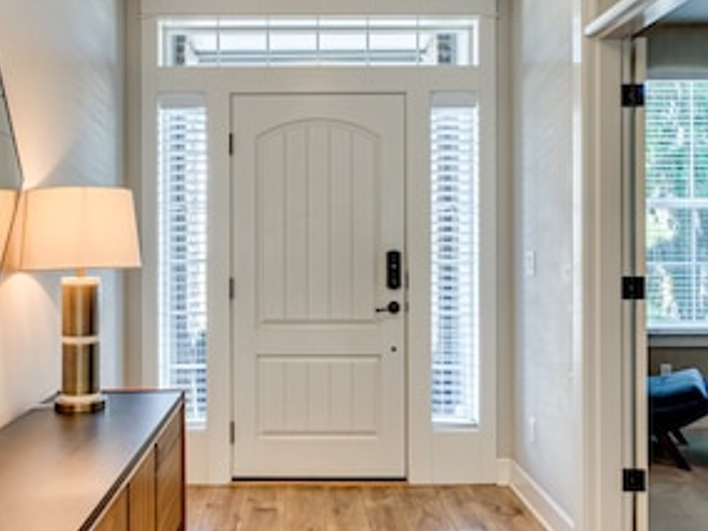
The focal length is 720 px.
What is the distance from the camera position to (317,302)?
3760 millimetres

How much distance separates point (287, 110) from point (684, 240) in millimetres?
3044

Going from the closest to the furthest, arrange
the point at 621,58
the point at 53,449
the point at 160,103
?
1. the point at 53,449
2. the point at 621,58
3. the point at 160,103

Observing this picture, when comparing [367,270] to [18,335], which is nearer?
[18,335]

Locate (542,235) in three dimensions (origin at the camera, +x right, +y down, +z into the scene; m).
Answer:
(0.84, -0.14, 3.37)

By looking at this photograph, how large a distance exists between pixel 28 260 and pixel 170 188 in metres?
1.65

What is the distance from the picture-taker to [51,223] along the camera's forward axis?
214 centimetres

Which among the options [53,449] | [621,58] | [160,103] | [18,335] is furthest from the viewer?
[160,103]

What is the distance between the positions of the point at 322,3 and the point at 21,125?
1.93 metres

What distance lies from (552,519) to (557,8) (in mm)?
2188

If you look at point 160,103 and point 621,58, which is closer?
point 621,58

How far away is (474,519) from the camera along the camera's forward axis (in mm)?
3378

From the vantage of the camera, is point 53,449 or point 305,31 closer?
point 53,449

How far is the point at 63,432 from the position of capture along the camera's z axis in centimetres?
199

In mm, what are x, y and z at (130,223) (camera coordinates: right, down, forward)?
(-728, -140, 2292)

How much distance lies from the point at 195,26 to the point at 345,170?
1.11 m

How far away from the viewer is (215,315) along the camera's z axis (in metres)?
3.71

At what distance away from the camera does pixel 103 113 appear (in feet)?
10.6

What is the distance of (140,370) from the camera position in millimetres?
3705

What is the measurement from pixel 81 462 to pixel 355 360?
2174mm

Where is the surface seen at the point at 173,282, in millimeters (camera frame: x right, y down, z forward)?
(-955, 87, 3735)

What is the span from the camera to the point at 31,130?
7.65ft

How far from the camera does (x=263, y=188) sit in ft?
12.2
